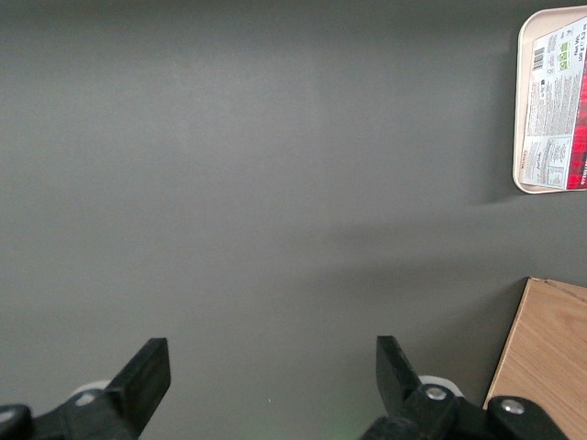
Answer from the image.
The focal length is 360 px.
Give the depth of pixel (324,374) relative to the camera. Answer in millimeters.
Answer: roughly 647 millimeters
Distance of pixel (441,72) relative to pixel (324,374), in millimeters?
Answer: roughly 539 millimeters
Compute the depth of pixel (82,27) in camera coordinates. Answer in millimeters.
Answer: roughly 511 millimeters
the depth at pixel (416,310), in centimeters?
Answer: roughly 61.4 centimeters
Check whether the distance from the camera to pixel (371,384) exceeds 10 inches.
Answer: yep
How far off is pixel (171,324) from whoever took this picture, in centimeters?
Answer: roughly 62.3 centimeters
